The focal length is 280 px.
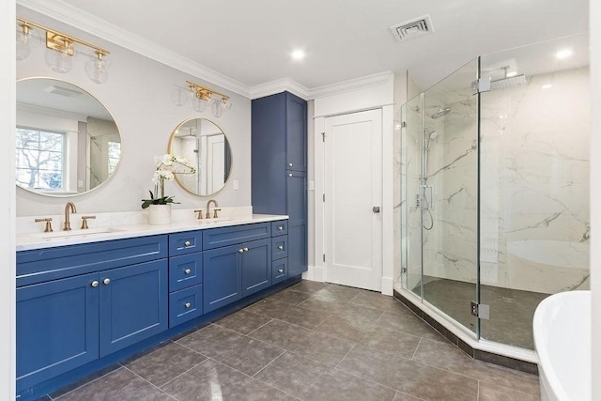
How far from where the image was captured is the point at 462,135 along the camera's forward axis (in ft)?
9.83

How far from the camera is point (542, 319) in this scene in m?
1.05

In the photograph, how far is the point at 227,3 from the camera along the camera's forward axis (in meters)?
2.00

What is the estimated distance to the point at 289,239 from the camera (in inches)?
137

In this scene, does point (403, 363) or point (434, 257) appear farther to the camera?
point (434, 257)

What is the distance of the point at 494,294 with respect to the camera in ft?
9.21

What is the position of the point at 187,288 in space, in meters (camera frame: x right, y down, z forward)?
(-0.92, 0.72, 2.28)

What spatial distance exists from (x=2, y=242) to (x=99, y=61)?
1.81 meters

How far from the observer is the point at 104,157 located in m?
2.29

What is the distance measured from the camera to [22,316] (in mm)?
1466

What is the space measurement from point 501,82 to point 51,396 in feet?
13.0

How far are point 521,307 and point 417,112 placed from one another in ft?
7.14

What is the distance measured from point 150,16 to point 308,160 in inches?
89.3

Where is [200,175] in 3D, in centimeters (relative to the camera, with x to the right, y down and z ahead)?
(-110, -28, 308)

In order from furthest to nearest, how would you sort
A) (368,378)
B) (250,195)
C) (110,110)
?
1. (250,195)
2. (110,110)
3. (368,378)

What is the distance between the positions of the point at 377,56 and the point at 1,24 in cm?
270

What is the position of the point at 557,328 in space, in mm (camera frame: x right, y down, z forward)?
(1006, 500, 1099)

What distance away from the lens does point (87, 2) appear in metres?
1.97

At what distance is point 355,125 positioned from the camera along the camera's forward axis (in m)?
3.45

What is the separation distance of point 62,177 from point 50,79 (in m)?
0.70

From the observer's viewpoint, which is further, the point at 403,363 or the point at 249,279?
the point at 249,279

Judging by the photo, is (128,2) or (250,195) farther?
(250,195)

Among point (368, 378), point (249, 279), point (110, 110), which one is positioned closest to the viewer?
point (368, 378)
